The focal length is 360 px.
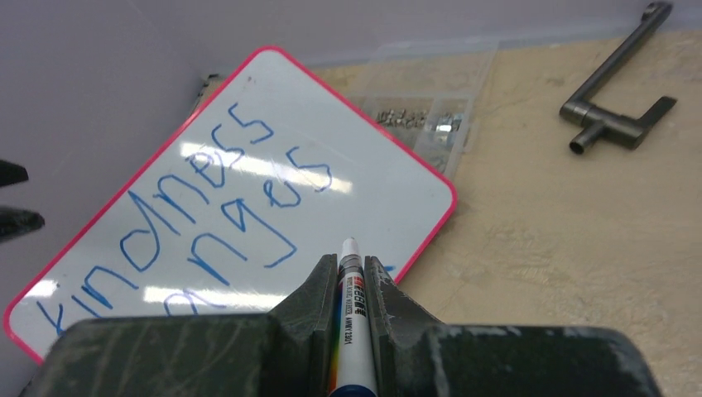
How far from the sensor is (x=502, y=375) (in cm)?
3.2

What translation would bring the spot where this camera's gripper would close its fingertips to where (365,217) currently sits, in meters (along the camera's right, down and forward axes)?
(0.010, -0.011, 0.252)

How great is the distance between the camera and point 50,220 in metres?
0.63

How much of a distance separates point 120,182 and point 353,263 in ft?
2.53

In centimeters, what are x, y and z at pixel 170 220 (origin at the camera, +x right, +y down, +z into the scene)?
(-20.2, 1.8, 38.7)

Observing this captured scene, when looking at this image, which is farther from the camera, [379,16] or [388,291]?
[379,16]

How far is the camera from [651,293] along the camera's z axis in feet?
1.06

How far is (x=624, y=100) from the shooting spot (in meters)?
0.42

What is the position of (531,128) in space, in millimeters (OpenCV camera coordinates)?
(218, -94, 449)

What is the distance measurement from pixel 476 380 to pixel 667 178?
452 millimetres

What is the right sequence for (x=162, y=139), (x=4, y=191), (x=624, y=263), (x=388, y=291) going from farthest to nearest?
(x=162, y=139), (x=4, y=191), (x=624, y=263), (x=388, y=291)

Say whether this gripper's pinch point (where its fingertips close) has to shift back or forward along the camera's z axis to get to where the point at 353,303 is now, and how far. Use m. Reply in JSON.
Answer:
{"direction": "back", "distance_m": 0.056}

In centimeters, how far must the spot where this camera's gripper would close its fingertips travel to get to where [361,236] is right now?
24.8

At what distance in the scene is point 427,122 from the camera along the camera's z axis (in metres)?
0.50

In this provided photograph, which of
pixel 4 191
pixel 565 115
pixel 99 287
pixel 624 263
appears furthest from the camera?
pixel 4 191

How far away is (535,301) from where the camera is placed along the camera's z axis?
1.166ft

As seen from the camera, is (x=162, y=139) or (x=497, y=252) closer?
(x=497, y=252)

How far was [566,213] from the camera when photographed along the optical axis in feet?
1.26

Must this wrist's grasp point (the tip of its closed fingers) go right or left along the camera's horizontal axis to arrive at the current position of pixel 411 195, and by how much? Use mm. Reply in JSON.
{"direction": "right", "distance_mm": 63}

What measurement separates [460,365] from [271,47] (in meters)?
0.46

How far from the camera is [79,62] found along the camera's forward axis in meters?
0.65

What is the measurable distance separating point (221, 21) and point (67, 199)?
43.8cm

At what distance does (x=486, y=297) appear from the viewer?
14.78 inches

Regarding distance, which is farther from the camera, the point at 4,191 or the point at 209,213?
the point at 4,191

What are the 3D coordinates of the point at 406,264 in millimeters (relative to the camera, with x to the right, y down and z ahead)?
(54, 66, 394)

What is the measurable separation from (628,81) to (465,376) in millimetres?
533

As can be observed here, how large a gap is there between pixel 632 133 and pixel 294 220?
0.37 m
